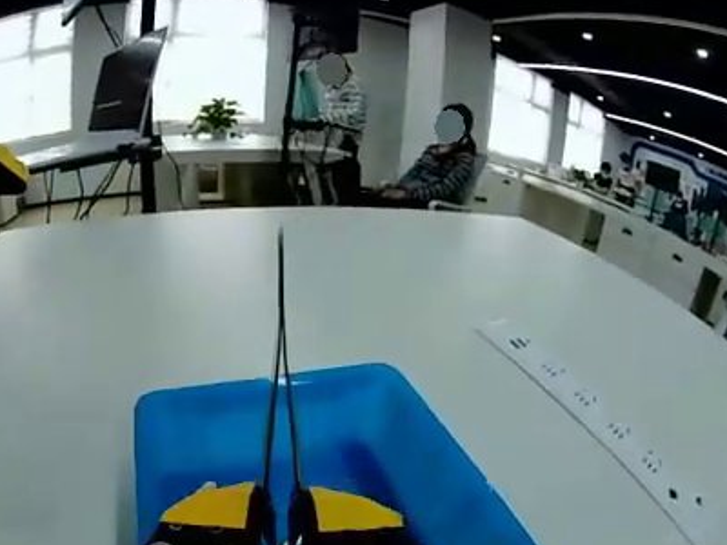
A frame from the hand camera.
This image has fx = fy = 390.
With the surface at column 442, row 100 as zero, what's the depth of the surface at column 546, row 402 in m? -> -3.533 m
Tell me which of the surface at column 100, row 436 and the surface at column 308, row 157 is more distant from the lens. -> the surface at column 308, row 157
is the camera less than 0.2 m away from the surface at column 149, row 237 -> no
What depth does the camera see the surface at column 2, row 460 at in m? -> 0.115 m
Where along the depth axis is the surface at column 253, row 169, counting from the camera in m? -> 2.638 m
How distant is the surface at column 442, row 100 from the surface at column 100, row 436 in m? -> 4.246 m
